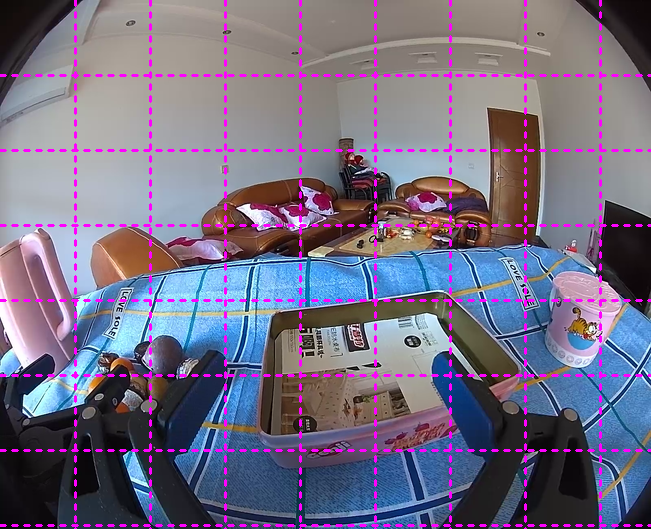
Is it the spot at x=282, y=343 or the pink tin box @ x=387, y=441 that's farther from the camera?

spot at x=282, y=343

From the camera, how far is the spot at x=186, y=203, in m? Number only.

2.11

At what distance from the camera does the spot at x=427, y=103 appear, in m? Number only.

3.12

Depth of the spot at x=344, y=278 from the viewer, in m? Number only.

0.32

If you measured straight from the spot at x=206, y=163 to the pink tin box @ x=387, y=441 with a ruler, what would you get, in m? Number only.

2.76

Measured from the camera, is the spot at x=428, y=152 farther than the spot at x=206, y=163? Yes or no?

Yes

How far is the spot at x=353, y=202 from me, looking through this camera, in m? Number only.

3.44

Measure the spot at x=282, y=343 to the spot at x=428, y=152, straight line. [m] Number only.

4.22

